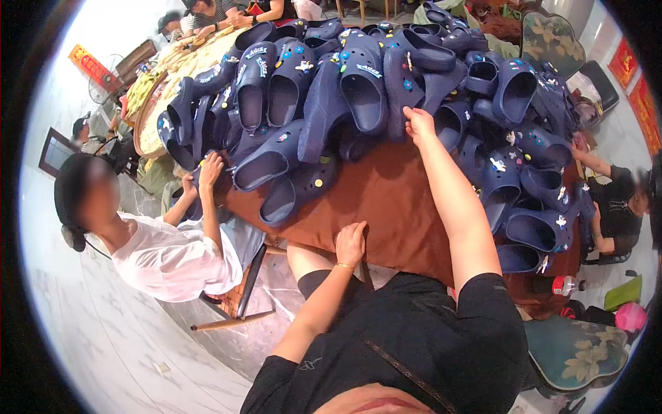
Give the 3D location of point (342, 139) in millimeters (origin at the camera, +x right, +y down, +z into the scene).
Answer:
(-9, -190, 608)

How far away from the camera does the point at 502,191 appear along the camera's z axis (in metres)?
0.49

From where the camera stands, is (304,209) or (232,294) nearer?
(304,209)

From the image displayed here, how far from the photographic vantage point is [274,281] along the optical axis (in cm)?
123.6

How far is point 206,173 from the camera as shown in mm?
594

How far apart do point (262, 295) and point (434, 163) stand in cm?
125.9

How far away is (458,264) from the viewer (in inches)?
12.23

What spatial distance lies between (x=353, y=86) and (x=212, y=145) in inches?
22.53

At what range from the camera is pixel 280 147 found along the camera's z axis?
1.695 feet

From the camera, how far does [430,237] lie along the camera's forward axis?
0.57m

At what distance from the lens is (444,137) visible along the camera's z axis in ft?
1.89

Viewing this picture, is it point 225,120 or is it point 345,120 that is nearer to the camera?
point 345,120

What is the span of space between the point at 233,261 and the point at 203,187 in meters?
0.33

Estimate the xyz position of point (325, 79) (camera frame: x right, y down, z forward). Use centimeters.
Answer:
(-5.0, -31.3, 46.3)

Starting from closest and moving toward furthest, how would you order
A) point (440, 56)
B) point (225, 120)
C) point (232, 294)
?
point (440, 56)
point (225, 120)
point (232, 294)

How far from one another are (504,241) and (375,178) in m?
0.44

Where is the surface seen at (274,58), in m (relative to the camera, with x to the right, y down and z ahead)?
(-0.203, -0.417, 0.473)

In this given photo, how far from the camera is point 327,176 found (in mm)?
605

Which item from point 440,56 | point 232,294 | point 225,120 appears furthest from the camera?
point 232,294

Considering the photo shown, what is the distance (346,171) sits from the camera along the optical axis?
2.021 ft

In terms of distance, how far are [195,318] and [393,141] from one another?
1.82 m

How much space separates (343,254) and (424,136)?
36.2 centimetres

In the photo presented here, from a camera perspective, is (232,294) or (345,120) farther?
(232,294)
